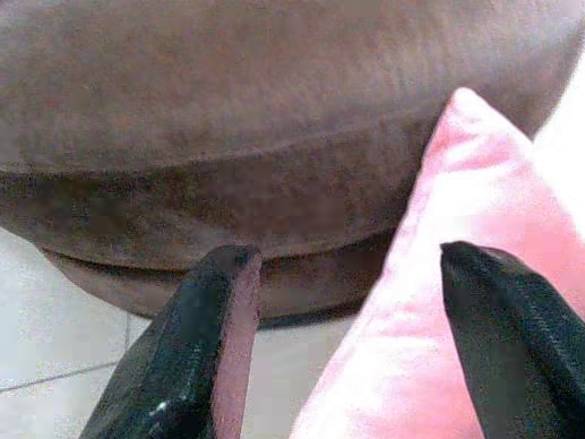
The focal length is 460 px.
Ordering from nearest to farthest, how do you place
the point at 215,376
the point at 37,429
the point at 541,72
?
the point at 215,376, the point at 541,72, the point at 37,429

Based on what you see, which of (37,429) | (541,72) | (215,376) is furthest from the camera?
(37,429)

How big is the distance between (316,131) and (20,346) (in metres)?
0.57

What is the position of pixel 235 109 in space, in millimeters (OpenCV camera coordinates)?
(-39, -76, 321)

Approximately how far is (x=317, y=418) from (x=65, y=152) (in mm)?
280

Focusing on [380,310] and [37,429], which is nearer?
[380,310]

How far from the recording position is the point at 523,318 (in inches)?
2.69

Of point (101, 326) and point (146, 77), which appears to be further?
point (101, 326)

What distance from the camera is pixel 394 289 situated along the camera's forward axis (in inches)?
14.49

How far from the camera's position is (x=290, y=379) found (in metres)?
0.57

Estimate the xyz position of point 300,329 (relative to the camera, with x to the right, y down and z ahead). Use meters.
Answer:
(0.012, 0.147, 0.607)

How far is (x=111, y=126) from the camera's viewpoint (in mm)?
329

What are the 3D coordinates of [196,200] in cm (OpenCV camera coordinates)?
(-7.6, -1.4, 37.0)

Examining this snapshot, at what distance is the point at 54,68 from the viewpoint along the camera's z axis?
344 millimetres

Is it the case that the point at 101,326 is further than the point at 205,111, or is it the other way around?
the point at 101,326

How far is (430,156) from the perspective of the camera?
1.207ft

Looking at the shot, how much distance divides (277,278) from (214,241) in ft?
0.35

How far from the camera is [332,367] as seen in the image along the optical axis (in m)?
0.38

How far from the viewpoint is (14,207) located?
16.37 inches

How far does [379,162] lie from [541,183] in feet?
0.43

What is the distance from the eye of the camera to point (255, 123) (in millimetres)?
324

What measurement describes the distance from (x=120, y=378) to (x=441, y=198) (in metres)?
0.33

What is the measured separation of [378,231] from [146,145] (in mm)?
230
